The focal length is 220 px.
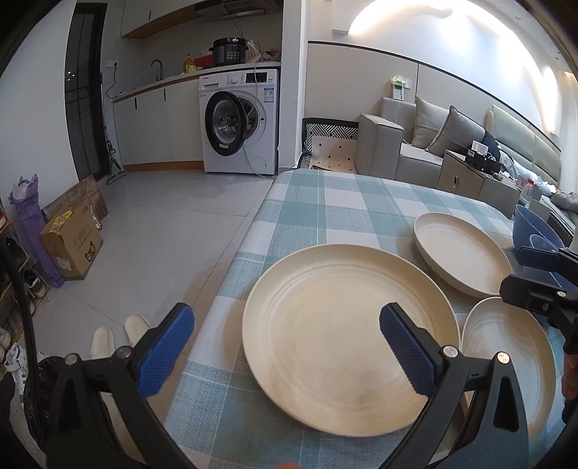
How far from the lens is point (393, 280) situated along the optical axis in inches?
8.87

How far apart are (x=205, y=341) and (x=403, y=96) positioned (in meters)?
2.231

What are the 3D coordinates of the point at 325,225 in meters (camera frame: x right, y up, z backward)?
(0.057, 0.022, -0.328)

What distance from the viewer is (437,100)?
1.440 metres

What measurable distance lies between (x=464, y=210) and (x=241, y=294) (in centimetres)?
54.2

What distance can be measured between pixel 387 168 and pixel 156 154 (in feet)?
6.713

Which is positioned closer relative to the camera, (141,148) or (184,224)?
(184,224)

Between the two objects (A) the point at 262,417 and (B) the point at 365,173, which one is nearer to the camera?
(A) the point at 262,417

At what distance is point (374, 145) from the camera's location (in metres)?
1.222

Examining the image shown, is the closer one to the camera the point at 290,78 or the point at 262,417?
the point at 262,417

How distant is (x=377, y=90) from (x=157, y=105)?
6.581 ft

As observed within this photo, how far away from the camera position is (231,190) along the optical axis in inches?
58.88

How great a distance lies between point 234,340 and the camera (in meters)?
0.176

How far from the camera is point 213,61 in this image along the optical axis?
125.9 cm

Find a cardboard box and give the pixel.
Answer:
(72,241)

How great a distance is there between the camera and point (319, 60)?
1501mm

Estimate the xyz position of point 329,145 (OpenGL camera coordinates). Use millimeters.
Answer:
(411, 910, -1976)

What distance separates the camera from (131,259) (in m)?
0.893
